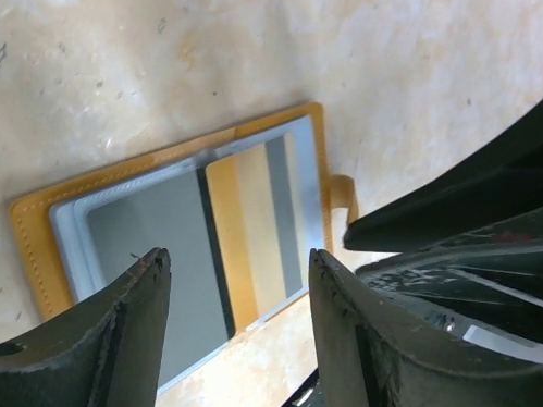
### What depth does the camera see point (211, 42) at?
approx. 19.7 cm

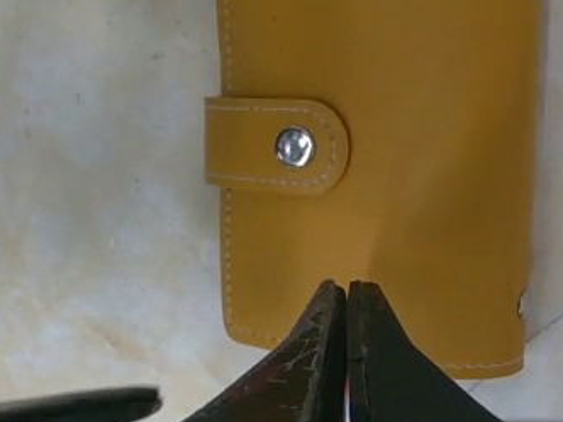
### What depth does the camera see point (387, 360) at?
approx. 9.8 cm

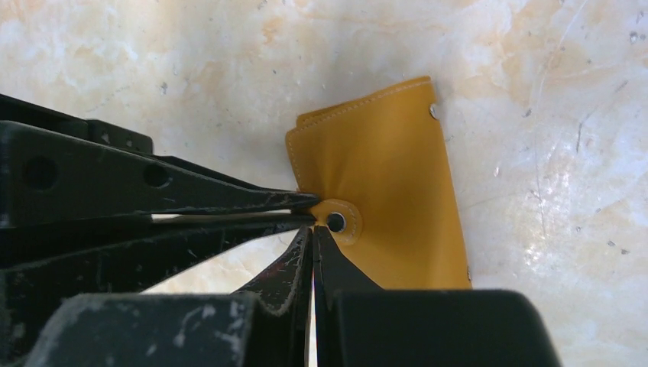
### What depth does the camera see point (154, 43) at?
approx. 21.0 cm

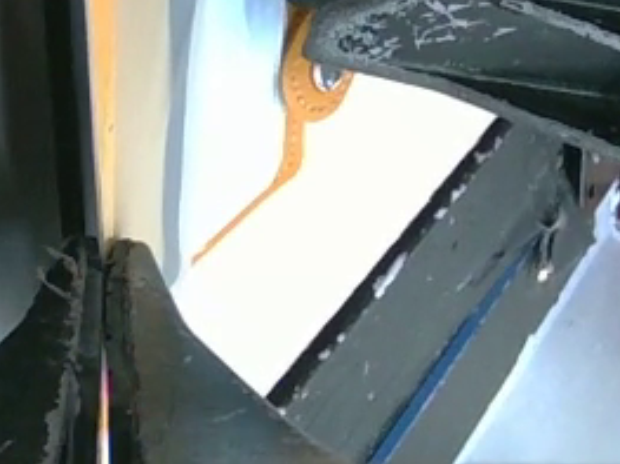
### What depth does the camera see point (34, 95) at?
approx. 15.5 cm

